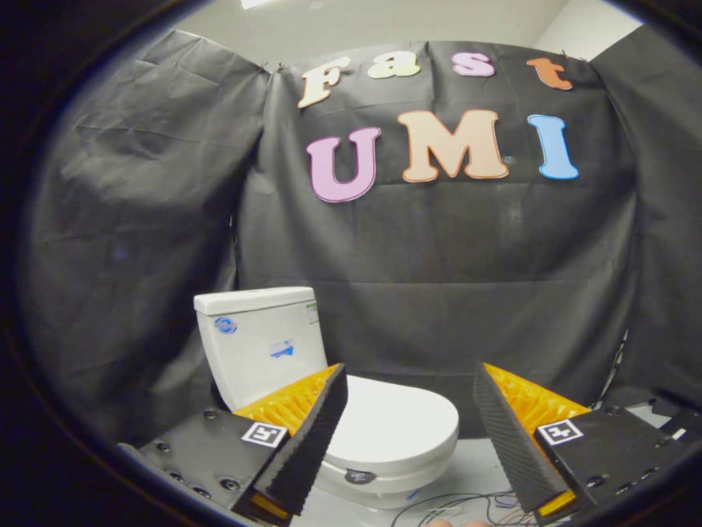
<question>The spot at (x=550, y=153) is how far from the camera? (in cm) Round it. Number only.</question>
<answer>60</answer>
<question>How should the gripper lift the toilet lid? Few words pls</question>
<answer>Gently, from its front edge</answer>
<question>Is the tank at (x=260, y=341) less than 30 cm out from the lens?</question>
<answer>no</answer>
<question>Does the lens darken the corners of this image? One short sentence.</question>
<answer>Yes, the corners are black from the fisheye lens's round view.</answer>
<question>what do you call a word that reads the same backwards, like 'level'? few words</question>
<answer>A palindrome</answer>
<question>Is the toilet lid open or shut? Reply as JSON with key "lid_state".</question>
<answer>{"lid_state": "shut"}</answer>
